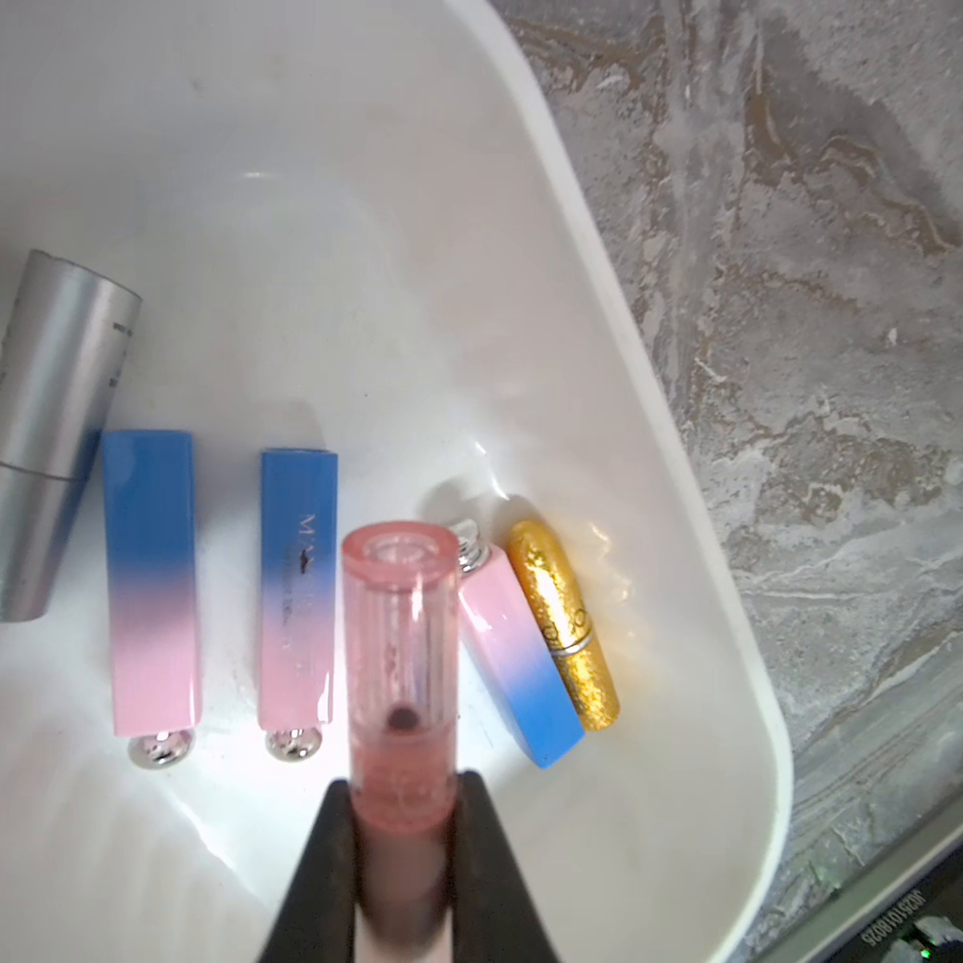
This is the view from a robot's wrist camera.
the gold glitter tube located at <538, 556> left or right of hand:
right
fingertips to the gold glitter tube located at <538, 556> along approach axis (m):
0.076
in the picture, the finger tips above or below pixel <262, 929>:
above
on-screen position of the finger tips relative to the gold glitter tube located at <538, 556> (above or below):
below
